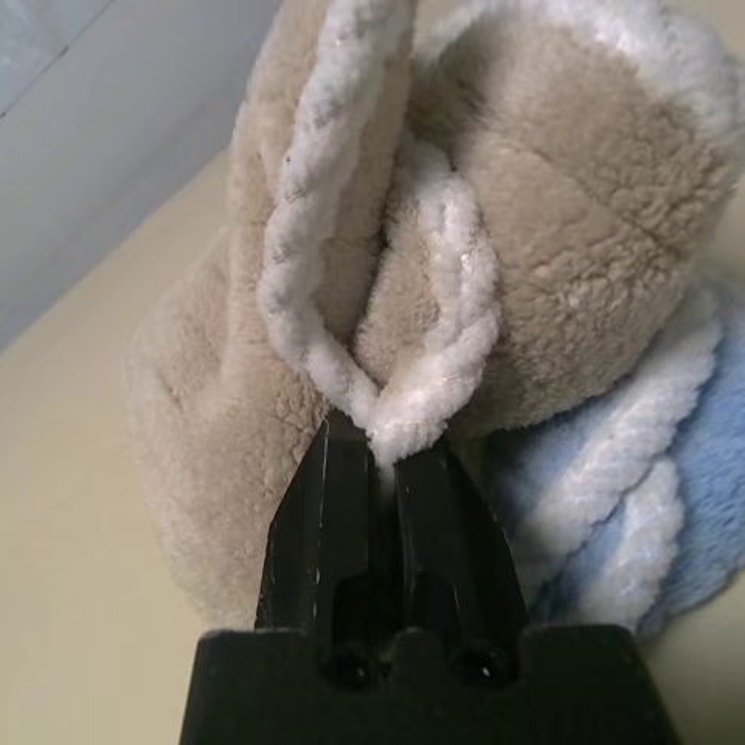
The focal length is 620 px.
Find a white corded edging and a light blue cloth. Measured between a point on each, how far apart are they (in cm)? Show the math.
White corded edging: at (657, 396), depth ≈ 11.5 cm
Light blue cloth: at (738, 458), depth ≈ 11.8 cm
Gap in the image plane ≈ 2.2 cm
Depth gap = 11.8 - 11.5 = 0.3 cm
Distance = sqrt(gap in the image plane^2 + depth gap^2) = sqrt(2.2^2 + 0.3^2) = 2.2 cm
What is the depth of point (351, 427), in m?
0.109
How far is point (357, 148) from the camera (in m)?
0.097
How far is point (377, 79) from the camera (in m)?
0.092
